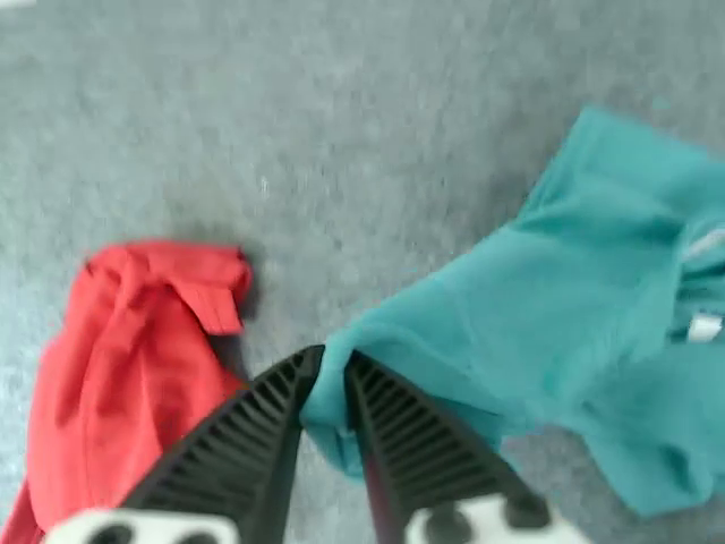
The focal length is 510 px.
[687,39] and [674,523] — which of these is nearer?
[674,523]

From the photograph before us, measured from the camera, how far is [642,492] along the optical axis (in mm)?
238

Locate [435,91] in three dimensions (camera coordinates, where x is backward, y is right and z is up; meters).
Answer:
(-0.322, 0.047, 0.114)

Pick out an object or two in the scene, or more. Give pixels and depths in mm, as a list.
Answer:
- red cloth shirt (125, 373): 263 mm

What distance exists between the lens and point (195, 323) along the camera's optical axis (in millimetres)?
296

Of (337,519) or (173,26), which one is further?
(173,26)

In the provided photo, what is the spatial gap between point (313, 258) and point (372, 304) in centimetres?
4.7

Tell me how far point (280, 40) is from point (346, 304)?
0.610 ft

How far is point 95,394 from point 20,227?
7.17 inches

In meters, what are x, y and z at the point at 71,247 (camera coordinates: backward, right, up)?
(-0.352, -0.198, 0.017)

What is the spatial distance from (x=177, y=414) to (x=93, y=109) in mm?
231

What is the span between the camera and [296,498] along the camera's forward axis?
30.0cm

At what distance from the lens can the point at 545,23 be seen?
316mm

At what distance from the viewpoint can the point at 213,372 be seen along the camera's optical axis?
0.291 meters

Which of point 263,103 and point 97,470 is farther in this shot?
point 263,103

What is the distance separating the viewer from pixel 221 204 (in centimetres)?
33.6

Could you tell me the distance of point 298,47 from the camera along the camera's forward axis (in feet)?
1.128

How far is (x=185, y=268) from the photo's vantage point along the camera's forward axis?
0.301 meters
